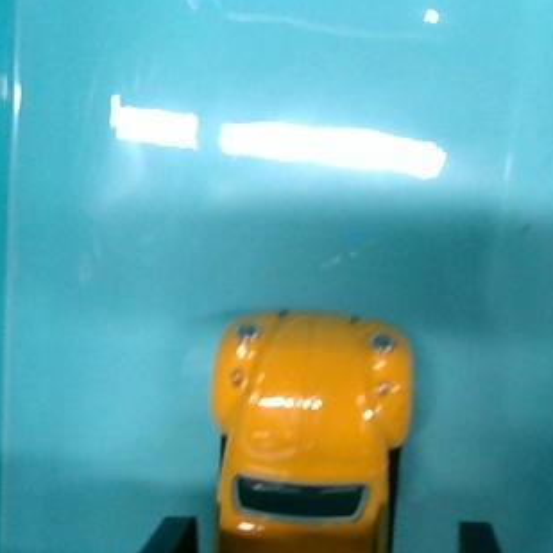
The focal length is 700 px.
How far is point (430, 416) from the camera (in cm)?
19.2
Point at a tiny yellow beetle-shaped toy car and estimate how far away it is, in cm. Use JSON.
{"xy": [303, 505], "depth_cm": 15.7}
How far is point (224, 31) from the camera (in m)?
0.174
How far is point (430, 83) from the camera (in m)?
0.176
